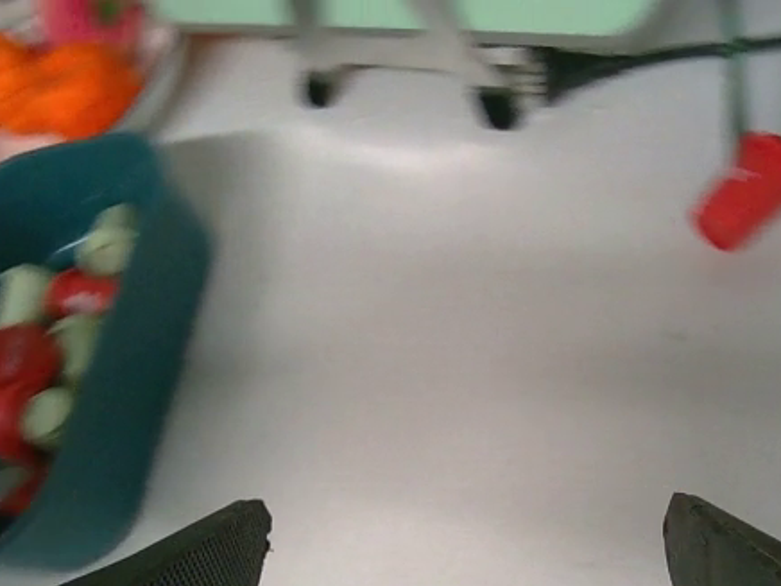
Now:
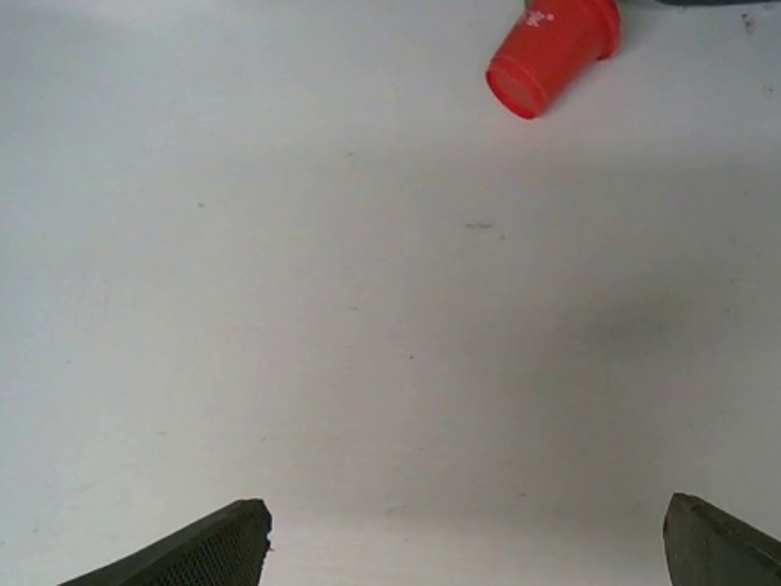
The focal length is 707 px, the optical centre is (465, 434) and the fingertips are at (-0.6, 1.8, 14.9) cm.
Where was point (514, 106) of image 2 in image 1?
[716, 241]
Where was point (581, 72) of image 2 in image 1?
[773, 212]
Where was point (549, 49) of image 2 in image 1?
[751, 199]
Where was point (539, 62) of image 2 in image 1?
[741, 208]
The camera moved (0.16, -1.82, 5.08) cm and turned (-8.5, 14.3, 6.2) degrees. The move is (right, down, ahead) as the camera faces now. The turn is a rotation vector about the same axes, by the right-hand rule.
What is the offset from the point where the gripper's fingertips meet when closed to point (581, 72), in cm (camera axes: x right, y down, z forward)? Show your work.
Match in image 1: (773, 212)
Lens distortion: small, but there's too little parallax to triangulate reliably
Depth by eye ≈ 24.7 cm
Right of the camera ≈ 4.1 cm
Down from the camera ≈ -12.8 cm
Offset = (right, down, depth) − fingertips = (4.1, -12.8, 24.7) − (-0.6, 1.8, 14.9) = (4.7, -14.6, 9.8) cm
Would the fingertips close on that exact spot? no
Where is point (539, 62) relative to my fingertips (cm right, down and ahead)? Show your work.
Match in image 1: (741, 208)
Lens distortion: small, but there's too little parallax to triangulate reliably
Depth by eye ≈ 23.5 cm
Right of the camera = (x − centre x) × depth / focal length = (539 − 465) × 23.5 / 707 = 2.5 cm
Down from the camera = (y − centre y) × depth / focal length = (62 − 434) × 23.5 / 707 = -12.4 cm
Offset = (right, down, depth) − fingertips = (2.5, -12.4, 23.5) − (-0.6, 1.8, 14.9) = (3.1, -14.2, 8.6) cm
Would the fingertips close on that exact spot? no
